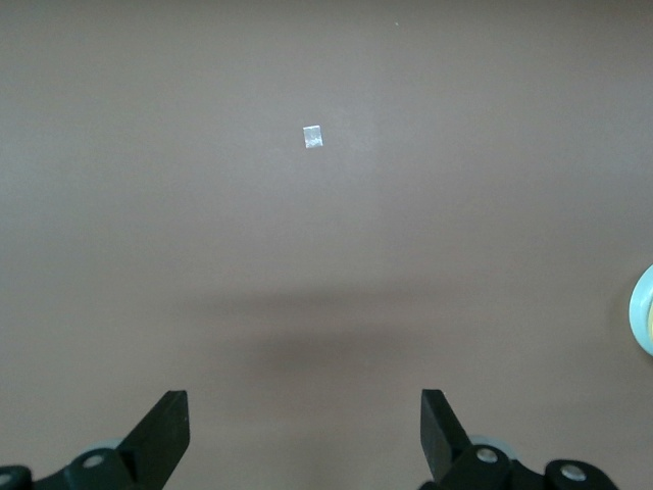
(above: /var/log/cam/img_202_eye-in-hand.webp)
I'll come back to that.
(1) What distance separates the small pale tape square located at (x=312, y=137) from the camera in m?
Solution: 0.565 m
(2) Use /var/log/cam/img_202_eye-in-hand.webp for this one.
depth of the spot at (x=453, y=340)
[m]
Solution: 0.606 m
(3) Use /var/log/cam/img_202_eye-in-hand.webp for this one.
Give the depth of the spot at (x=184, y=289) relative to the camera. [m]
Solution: 0.589 m
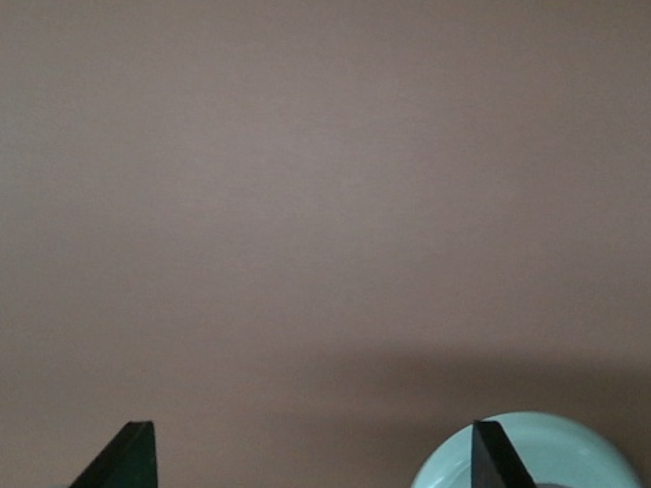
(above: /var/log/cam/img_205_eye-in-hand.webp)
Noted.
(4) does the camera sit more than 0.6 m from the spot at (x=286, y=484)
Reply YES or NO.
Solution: NO
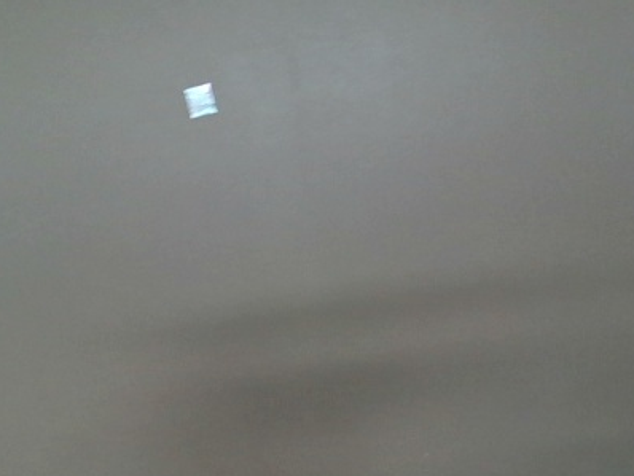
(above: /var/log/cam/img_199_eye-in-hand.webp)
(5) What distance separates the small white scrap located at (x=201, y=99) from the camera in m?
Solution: 0.619 m
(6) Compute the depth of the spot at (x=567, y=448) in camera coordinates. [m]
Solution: 0.657 m
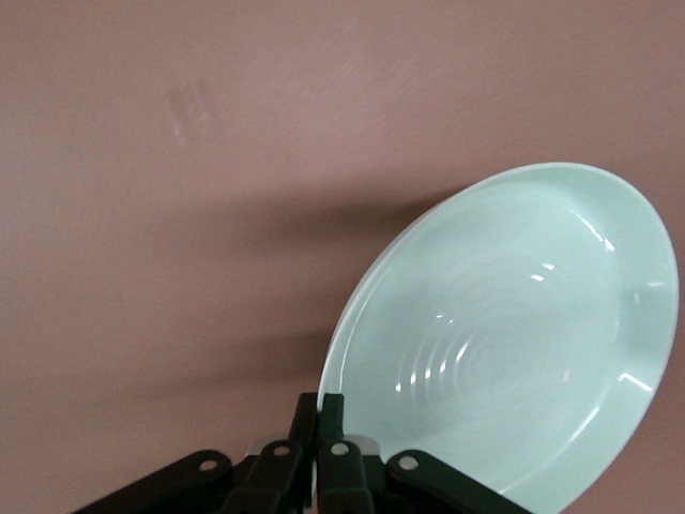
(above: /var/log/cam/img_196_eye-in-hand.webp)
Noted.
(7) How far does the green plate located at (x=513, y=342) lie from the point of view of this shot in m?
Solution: 0.182 m
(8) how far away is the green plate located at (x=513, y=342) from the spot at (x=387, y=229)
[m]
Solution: 0.080 m
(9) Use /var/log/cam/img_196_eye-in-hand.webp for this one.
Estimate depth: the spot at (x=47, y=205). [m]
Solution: 0.211 m
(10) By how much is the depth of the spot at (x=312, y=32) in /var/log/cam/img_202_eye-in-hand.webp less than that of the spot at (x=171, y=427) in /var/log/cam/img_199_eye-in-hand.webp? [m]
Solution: 0.114 m
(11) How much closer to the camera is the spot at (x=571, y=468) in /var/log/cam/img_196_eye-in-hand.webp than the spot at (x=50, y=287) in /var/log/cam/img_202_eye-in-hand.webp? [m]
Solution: 0.386 m
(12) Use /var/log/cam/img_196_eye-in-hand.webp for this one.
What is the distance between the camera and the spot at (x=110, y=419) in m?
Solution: 0.243 m
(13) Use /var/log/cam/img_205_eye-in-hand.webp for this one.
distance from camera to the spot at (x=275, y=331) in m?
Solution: 0.419 m
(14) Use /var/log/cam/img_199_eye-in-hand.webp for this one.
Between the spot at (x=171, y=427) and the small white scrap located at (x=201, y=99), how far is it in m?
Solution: 0.350 m
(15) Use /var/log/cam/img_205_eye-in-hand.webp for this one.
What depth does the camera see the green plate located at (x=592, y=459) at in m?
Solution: 0.372 m
